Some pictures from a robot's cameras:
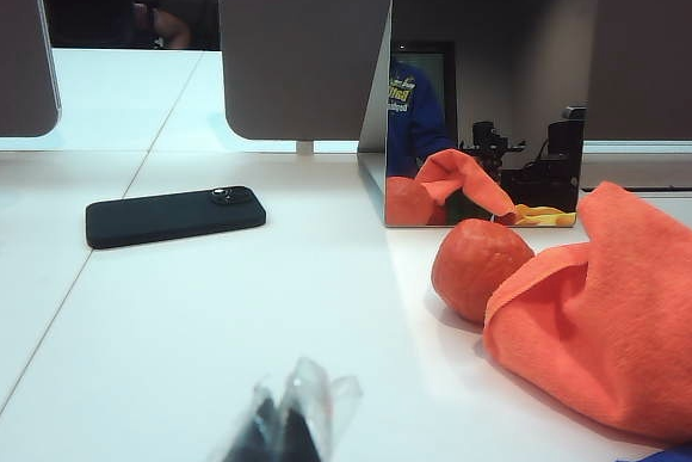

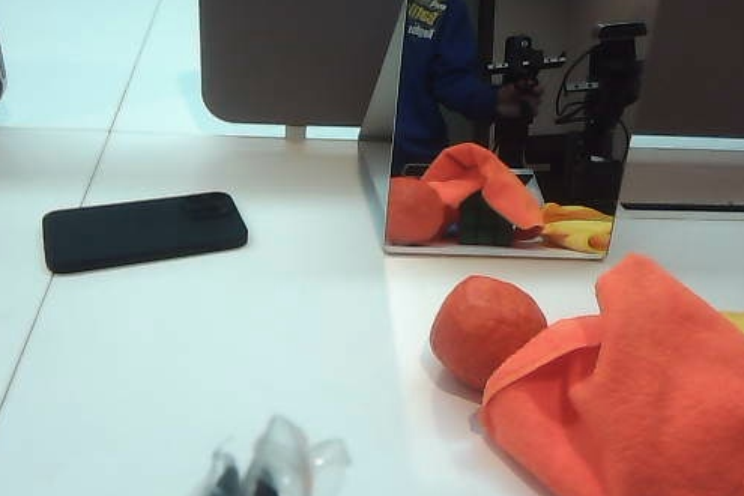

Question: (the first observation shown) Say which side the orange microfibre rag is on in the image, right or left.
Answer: Right.

